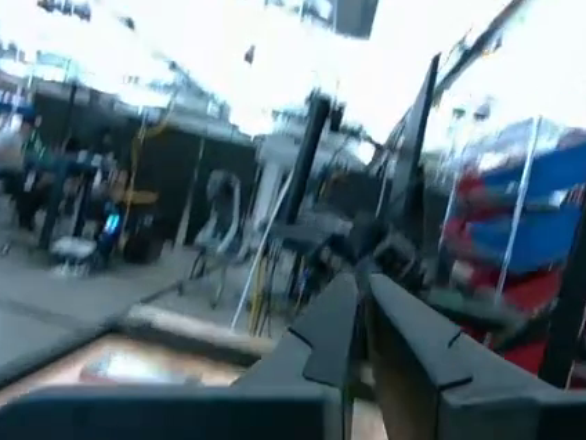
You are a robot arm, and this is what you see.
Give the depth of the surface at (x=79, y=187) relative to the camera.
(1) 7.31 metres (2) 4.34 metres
2
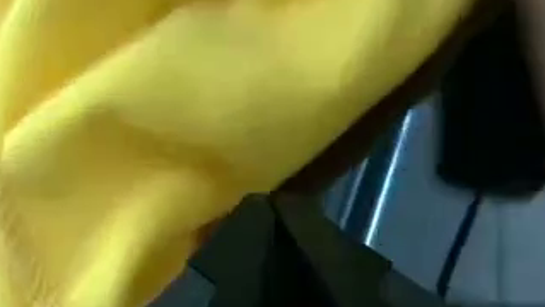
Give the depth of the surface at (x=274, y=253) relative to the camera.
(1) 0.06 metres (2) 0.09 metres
2
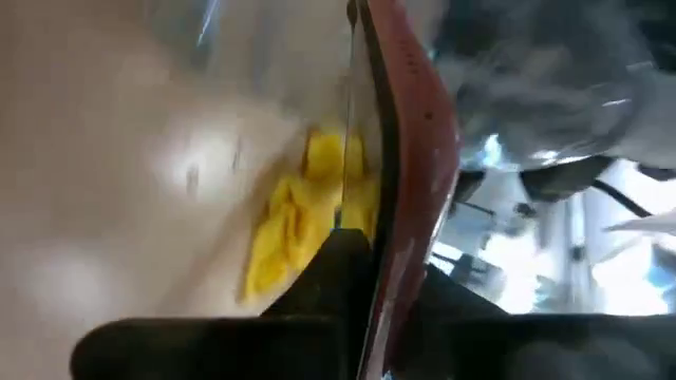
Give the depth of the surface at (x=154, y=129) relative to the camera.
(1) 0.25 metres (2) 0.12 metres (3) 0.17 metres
3
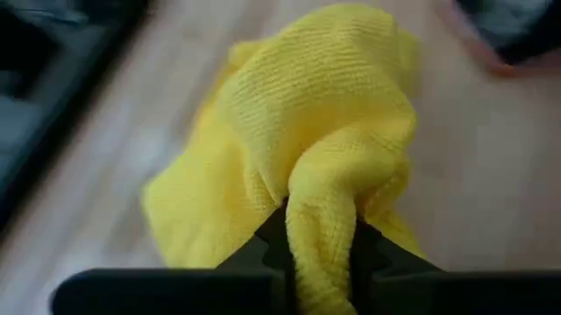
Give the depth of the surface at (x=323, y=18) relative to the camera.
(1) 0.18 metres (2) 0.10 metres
2
